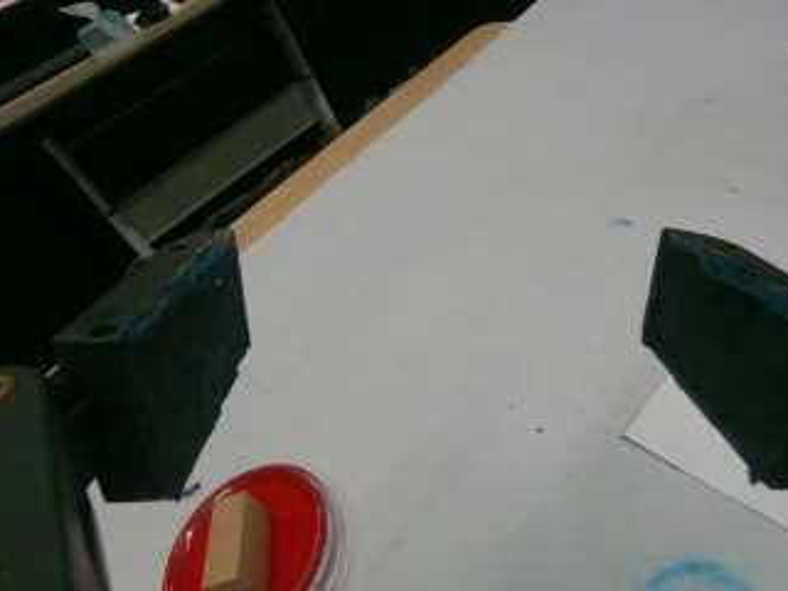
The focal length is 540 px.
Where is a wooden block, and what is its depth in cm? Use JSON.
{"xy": [240, 533], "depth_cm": 20.3}
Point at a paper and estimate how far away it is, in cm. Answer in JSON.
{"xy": [671, 429], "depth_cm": 21.1}
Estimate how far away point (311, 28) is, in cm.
173.3
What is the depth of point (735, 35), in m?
0.406
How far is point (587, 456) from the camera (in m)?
0.216
